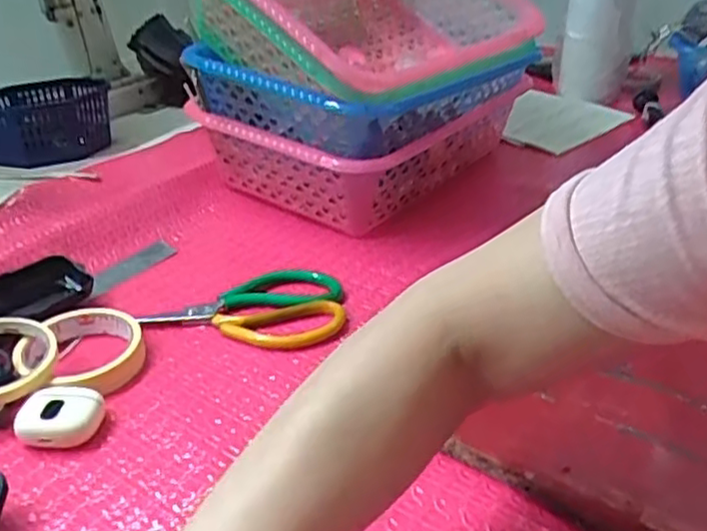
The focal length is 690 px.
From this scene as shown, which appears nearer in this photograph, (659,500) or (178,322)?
(659,500)

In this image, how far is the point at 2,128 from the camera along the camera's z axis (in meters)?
0.793

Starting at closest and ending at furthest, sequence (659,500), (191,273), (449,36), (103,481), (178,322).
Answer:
(659,500)
(103,481)
(178,322)
(191,273)
(449,36)

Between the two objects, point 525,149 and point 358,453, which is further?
point 525,149

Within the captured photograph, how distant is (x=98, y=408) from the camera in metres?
0.464

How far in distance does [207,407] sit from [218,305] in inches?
4.56

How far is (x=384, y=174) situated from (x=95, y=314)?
10.90 inches

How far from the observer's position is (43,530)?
40.0 cm

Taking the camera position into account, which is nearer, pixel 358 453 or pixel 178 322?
pixel 358 453

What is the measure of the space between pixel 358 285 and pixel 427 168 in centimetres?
16.7

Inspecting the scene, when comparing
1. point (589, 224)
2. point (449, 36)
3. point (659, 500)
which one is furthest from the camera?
point (449, 36)

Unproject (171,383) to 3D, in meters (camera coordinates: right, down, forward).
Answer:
(-0.133, 0.087, 0.508)

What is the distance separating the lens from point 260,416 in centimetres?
47.6

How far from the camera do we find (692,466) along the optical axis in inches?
15.29

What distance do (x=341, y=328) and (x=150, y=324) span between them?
0.156 meters

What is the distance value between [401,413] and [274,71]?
1.364ft

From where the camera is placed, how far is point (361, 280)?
614mm

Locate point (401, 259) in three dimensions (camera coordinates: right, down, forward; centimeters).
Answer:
(4.5, -0.6, 64.4)

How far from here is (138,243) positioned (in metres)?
0.683

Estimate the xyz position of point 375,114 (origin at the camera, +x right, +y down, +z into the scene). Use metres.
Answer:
(0.019, -0.126, 0.579)

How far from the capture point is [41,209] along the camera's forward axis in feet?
2.260

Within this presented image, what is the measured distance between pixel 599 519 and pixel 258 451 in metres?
0.197

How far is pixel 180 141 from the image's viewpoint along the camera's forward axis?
798 mm
